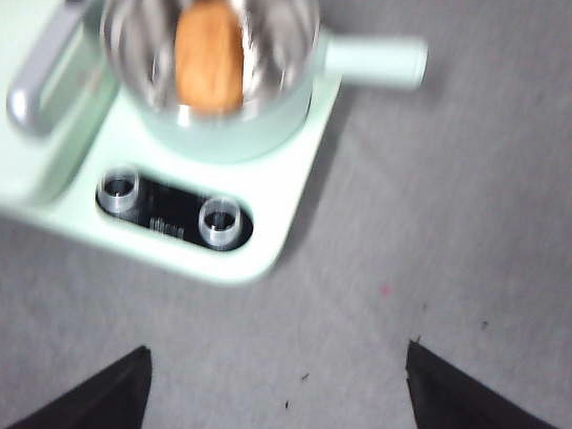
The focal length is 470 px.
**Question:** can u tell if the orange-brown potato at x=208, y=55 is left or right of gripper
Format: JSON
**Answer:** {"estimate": "left"}

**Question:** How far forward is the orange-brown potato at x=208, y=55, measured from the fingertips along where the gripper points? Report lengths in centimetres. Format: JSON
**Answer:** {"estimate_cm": 25.8}

